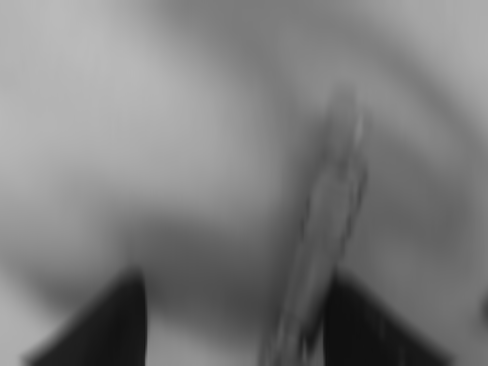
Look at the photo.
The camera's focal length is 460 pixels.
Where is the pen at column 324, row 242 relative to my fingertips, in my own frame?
The three-part move needed to put the fingertips on the pen at column 324, row 242 is 2.2 cm to the right, 2.3 cm up and 0.1 cm forward.
